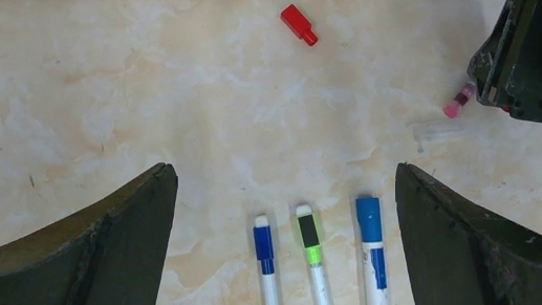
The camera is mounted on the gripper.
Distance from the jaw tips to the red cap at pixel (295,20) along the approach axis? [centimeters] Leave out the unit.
19.9
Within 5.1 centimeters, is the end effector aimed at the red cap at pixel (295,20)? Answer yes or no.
no
